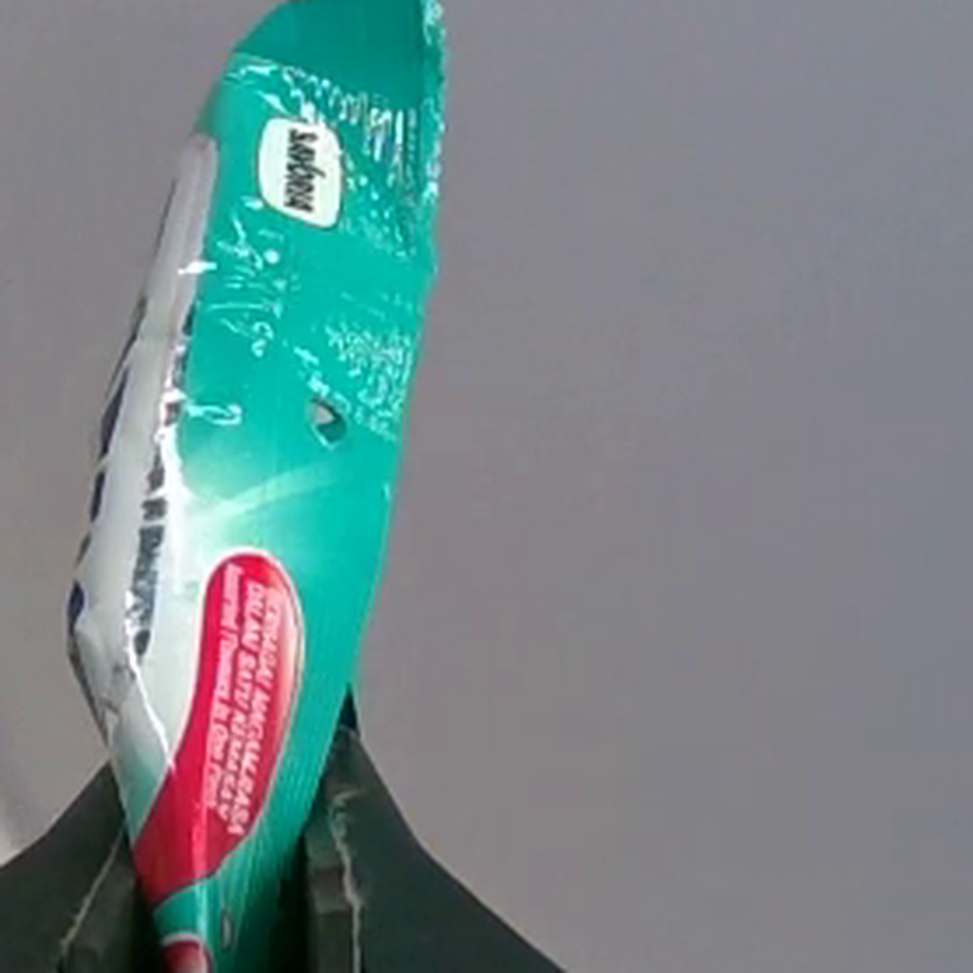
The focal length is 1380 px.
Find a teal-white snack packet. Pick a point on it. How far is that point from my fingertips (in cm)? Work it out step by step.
Where the fingertips would meet: pixel (247, 758), depth ≈ 14.9 cm
Teal-white snack packet: pixel (278, 411), depth ≈ 12.8 cm
Ahead = object depth - fingertip depth = 12.8 - 14.9 = -2.1 cm
Right of the fingertips ≈ 0.4 cm
Down from the fingertips ≈ -3.5 cm
Distance = sqrt(ahead^2 + right^2 + down^2) = sqrt((-2.1)^2 + 0.4^2 + (-3.5)^2) = 4.1 cm
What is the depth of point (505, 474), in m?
0.594
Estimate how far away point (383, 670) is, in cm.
65.1
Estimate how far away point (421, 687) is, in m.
0.639
